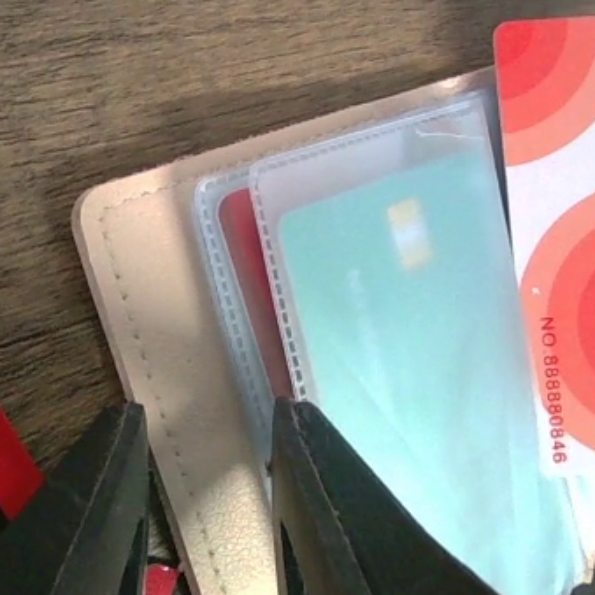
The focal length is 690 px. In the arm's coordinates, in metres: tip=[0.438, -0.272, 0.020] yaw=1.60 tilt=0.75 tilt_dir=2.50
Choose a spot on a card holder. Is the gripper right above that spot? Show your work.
Card holder: at (132, 223)
Going straight down, the gripper lands at: (192, 438)
Error right in the image ~ -0.010 m
Error up in the image ~ 0.030 m
Image right, in the arm's axes = (cos(yaw), sin(yaw)) = (cos(1.60), sin(1.60)) = (-0.029, 1.000)
Image up, in the arm's axes = (-sin(yaw), cos(yaw)) = (-1.000, -0.029)
Move = error right * image right + error up * image up = -0.010 * (-0.029, 1.000) + 0.030 * (-1.000, -0.029) = (-0.030, -0.011) m
New position = tip + move = (0.438, -0.272) + (-0.030, -0.011) = (0.408, -0.283) m
Length of the move = sqrt((-0.030)**2 + (-0.011)**2) = 0.032 m
Lined up (within 0.02 m)? 0.032 >= 0.02, so no
